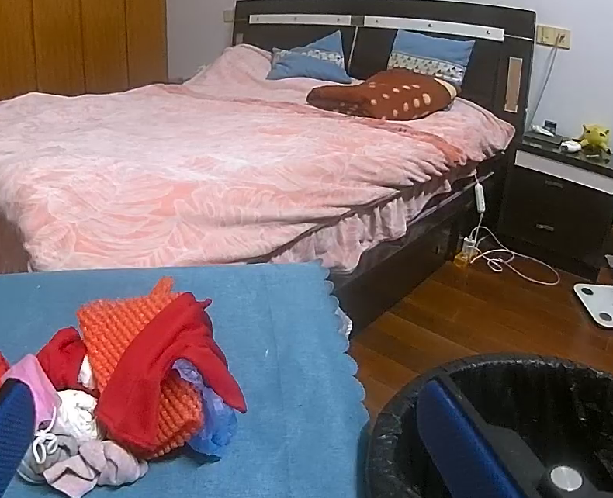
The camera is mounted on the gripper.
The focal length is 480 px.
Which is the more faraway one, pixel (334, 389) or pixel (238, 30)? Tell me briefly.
Pixel (238, 30) is more distant.

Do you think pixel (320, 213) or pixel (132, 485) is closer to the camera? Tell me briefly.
The closer one is pixel (132, 485).

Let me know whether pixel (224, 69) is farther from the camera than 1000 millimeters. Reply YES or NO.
YES

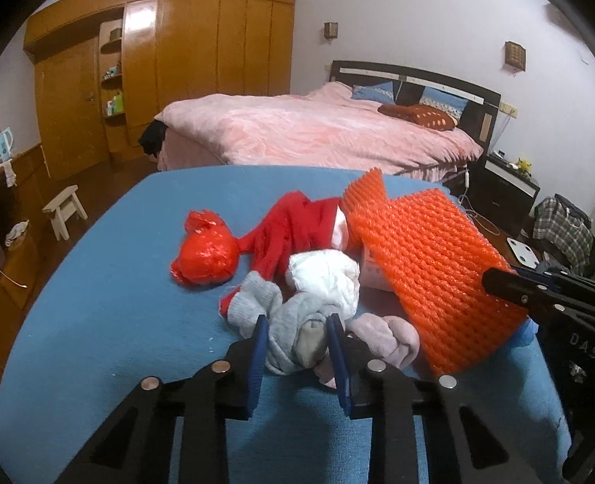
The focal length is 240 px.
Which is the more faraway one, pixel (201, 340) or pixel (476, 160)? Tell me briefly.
Pixel (476, 160) is more distant.

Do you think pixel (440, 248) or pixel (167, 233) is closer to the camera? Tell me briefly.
The closer one is pixel (440, 248).

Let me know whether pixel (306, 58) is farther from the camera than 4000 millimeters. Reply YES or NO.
NO

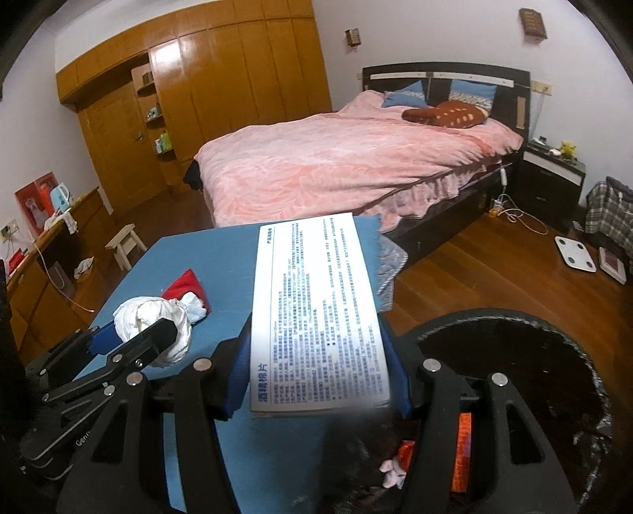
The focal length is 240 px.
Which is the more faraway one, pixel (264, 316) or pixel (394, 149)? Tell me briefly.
Pixel (394, 149) is more distant.

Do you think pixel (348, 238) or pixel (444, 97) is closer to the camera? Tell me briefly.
The closer one is pixel (348, 238).

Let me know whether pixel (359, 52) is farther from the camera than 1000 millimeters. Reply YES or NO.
YES

